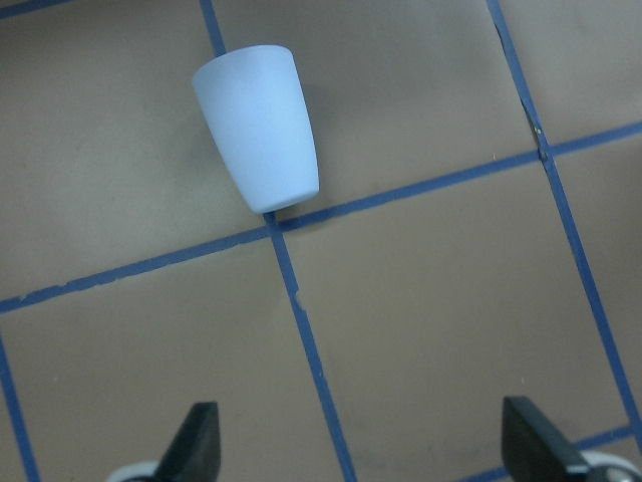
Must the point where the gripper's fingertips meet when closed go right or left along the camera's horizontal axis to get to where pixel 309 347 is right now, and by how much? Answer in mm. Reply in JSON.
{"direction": "left", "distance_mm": 23}

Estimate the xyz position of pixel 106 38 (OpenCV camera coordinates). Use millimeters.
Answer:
(-183, -173, 394)

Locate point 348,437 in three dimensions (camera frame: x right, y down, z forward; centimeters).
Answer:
(2.1, 15.7, 37.6)

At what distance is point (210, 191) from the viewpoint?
0.387m

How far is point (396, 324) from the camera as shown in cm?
38.3

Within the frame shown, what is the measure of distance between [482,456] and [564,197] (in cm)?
22.6

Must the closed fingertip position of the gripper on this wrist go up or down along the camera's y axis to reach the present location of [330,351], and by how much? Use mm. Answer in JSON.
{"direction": "down", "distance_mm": 31}

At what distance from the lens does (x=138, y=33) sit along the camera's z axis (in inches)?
15.55

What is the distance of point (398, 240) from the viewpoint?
38.9 centimetres

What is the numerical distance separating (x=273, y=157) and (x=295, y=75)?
0.064m

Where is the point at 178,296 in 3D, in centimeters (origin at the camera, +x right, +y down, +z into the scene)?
(-11.7, 4.4, 38.0)

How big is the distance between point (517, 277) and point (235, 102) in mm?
265

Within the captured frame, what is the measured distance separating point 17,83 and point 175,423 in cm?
31.0

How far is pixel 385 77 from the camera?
399mm

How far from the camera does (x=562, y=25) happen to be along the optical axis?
0.408 m

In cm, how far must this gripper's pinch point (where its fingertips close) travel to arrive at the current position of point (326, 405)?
22.9

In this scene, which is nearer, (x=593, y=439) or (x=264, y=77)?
(x=264, y=77)

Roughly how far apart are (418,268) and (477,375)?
99 millimetres

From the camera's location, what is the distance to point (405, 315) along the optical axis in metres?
0.384

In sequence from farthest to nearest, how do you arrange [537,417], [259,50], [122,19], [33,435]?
1. [122,19]
2. [33,435]
3. [259,50]
4. [537,417]

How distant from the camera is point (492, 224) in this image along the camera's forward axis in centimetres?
39.2

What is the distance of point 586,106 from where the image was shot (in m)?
0.402

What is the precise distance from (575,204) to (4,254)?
0.476 m

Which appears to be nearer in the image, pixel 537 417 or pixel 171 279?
pixel 537 417

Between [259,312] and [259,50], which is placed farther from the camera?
[259,312]

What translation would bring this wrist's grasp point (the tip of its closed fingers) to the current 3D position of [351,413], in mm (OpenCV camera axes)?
(12, 80, 217)

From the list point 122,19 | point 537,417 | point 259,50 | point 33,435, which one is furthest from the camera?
point 122,19
